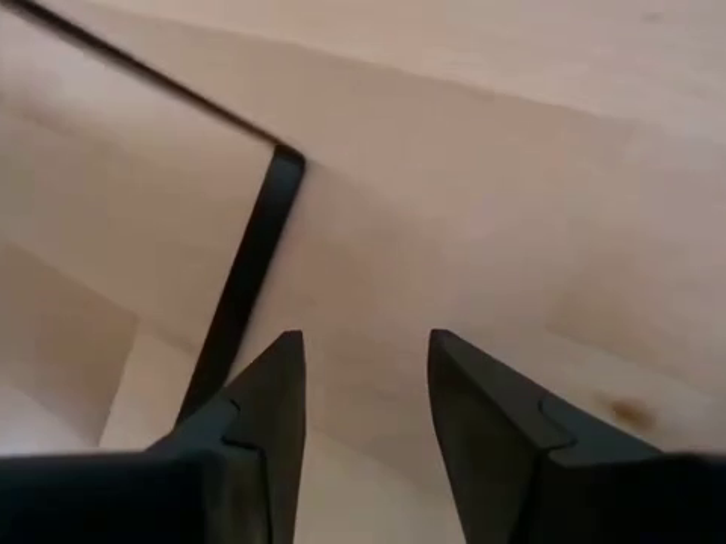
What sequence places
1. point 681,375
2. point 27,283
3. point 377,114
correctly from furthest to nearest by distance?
point 27,283, point 377,114, point 681,375

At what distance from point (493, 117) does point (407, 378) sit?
6.6 cm

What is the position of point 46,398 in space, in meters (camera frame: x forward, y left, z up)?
(0.168, 0.114, -0.046)

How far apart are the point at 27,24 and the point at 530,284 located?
201 mm

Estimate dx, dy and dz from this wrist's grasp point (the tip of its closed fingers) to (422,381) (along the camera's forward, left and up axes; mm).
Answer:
(13, -13, -9)

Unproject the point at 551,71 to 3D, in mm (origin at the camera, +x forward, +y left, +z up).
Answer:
(114, -42, 45)

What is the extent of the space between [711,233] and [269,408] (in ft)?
0.306

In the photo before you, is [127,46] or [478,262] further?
[127,46]

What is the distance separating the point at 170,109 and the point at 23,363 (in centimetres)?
11.0

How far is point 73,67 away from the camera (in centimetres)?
16.6

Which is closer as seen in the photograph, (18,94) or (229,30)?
(229,30)

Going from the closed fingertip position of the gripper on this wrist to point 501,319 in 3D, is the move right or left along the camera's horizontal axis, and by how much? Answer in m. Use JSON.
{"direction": "right", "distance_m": 0.030}

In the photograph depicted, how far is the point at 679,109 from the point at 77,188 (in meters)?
0.175

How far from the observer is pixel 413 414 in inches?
4.85

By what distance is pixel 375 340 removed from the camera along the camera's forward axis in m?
0.125

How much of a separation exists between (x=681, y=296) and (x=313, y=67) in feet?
0.338

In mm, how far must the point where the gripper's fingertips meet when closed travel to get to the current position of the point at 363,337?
16

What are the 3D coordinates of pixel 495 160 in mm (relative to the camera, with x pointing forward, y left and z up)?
(117, -30, 26)

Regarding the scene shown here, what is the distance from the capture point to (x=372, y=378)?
12.5 centimetres

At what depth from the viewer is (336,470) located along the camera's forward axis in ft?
0.428

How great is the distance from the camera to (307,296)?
0.132m

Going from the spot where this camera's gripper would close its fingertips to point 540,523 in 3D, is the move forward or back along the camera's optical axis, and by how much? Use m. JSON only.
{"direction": "back", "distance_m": 0.046}

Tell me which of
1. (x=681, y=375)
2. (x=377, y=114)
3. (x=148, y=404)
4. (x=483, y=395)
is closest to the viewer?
(x=483, y=395)

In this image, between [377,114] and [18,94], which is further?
[18,94]

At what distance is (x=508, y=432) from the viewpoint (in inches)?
2.75

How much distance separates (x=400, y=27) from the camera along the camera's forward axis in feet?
0.413

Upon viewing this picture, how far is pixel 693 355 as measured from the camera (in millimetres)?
104
